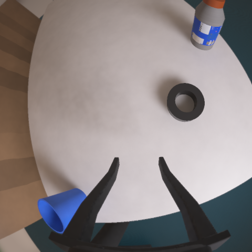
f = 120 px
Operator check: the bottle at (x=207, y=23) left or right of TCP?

Right, judging by the image.

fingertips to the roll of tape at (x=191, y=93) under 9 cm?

No

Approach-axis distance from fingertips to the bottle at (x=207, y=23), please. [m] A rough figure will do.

That'd be 0.03 m.

